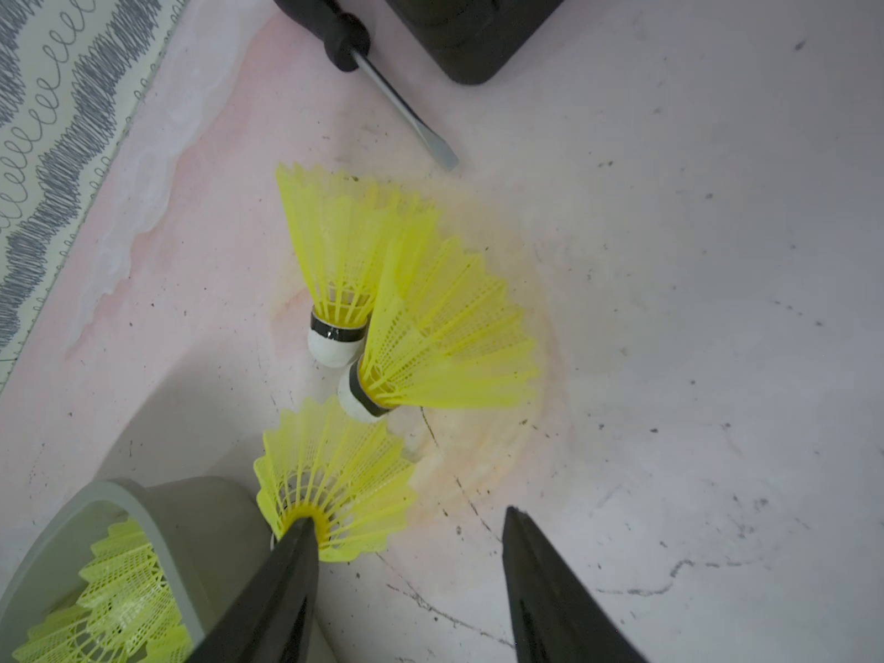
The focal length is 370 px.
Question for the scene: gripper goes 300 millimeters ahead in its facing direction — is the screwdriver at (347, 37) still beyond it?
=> No.
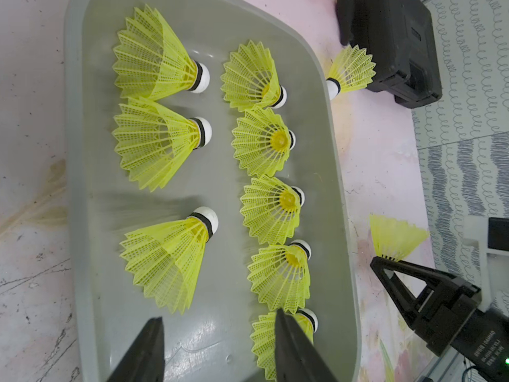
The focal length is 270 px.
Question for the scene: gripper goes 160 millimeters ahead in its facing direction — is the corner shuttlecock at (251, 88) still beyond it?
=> Yes.
